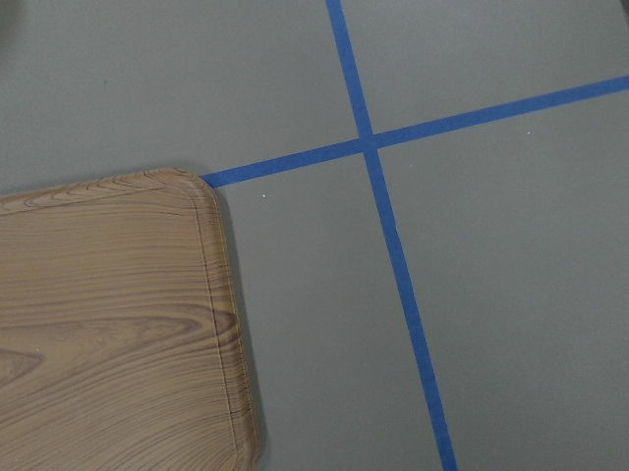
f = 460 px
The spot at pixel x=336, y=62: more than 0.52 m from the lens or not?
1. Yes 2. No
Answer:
2
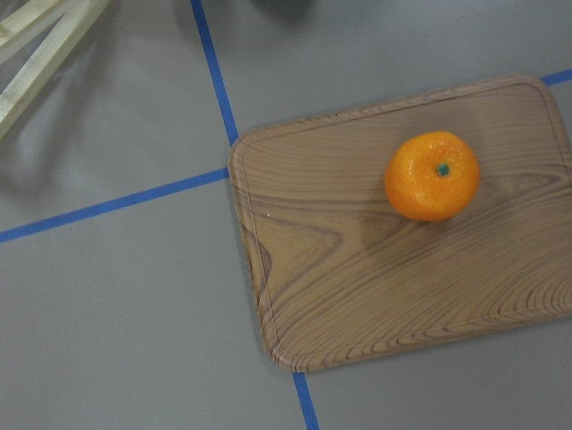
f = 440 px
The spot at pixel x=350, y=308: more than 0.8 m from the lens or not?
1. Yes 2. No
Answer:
2
